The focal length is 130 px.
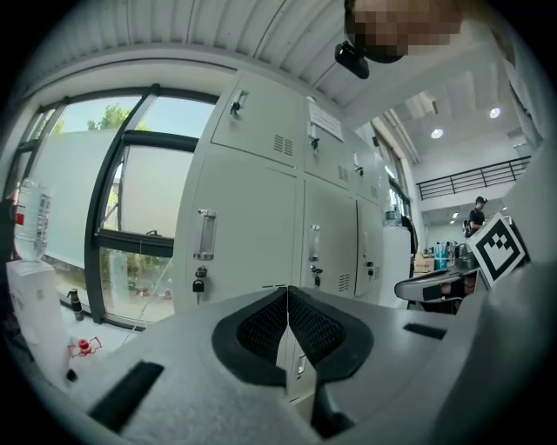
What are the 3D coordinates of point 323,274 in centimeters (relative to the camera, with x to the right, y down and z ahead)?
(13.2, 16.4, 39.4)

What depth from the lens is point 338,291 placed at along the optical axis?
0.422 meters

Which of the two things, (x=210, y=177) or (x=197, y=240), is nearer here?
(x=197, y=240)

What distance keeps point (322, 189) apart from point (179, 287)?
485 mm

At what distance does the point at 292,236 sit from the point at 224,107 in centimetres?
43.9

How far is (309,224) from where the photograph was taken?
0.389 m

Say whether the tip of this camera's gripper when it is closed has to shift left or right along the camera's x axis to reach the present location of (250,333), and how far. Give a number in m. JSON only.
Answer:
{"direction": "left", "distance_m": 0.026}

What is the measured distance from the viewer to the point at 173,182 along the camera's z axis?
0.822m

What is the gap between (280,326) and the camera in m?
0.090

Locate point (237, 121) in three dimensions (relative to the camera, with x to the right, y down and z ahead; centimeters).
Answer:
(-13.0, -29.7, 31.6)

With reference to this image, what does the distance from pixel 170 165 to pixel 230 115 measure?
0.900m

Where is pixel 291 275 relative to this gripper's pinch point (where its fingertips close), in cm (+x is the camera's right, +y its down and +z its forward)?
(1.7, 8.9, 23.4)

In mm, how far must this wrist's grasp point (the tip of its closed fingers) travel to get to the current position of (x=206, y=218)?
237

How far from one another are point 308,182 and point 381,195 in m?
0.646

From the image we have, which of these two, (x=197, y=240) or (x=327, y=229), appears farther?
(x=327, y=229)

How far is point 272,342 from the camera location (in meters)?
0.078

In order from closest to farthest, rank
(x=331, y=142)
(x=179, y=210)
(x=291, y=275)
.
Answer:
(x=179, y=210) → (x=291, y=275) → (x=331, y=142)

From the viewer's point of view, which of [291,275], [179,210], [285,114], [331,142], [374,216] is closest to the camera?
[179,210]

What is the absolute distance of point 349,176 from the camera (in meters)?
0.529

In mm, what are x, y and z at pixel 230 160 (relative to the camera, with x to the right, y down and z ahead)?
(-129, -157, 299)

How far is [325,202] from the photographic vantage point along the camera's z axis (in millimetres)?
432

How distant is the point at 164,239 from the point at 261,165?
86.9 centimetres

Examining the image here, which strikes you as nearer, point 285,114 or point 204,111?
point 285,114

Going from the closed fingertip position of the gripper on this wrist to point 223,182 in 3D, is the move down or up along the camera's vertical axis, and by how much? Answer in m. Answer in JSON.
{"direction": "up", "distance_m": 0.150}

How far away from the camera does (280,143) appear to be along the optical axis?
37.6 centimetres

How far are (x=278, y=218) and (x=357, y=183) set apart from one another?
0.454 metres

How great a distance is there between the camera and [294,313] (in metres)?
0.093
